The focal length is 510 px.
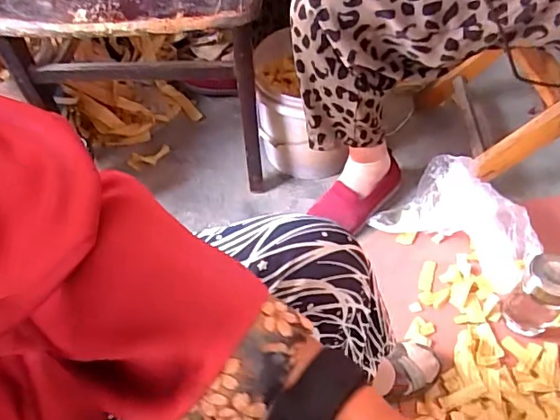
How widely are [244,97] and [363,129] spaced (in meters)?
0.215

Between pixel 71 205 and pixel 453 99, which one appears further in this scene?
pixel 453 99

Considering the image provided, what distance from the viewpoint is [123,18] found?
69.3cm

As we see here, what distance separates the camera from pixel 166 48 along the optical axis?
1.224 meters

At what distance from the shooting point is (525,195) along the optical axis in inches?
41.01

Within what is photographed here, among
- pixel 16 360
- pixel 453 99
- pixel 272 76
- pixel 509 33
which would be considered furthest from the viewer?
pixel 453 99

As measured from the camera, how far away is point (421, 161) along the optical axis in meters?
1.078

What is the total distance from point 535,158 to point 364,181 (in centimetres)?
40.5

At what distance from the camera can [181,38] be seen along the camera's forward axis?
1182mm

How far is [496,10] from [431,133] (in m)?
0.460

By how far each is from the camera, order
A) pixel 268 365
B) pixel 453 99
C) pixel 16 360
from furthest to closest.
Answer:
1. pixel 453 99
2. pixel 16 360
3. pixel 268 365

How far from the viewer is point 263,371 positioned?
234 mm

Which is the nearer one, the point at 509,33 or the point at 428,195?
the point at 509,33

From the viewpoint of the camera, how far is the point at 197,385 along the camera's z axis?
0.239 m

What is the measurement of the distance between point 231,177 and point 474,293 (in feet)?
1.702

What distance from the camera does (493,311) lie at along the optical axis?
0.864 m

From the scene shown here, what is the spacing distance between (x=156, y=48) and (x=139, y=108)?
194 mm

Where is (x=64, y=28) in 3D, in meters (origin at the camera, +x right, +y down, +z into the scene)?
(-0.290, -0.244, 0.694)

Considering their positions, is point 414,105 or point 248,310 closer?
point 248,310

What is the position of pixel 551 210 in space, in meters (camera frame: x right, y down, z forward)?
(0.550, 0.001, 1.028)

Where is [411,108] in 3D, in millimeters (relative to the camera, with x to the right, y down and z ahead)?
(327, -253, 1270)

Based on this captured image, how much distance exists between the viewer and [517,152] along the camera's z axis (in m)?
0.906

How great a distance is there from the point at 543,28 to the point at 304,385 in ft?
2.042
